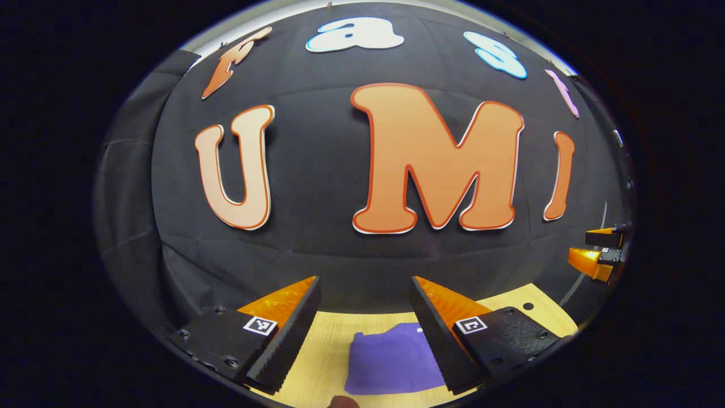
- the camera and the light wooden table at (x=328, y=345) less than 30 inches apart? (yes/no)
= Yes
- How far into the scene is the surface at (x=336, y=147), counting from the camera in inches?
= 12.2
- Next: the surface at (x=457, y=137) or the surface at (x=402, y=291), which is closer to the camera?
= surface at (x=457, y=137)
